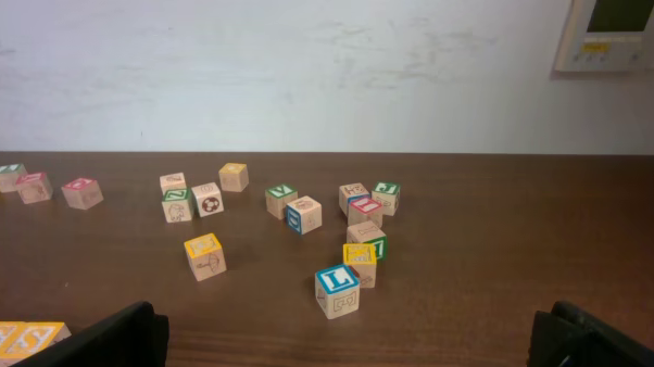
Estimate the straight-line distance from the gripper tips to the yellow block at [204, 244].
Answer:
That's about 28.2 centimetres.
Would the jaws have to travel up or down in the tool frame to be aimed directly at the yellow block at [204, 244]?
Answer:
Move down.
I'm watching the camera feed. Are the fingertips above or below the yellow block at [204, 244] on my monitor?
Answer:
The fingertips appear below the yellow block at [204, 244] in the photo.
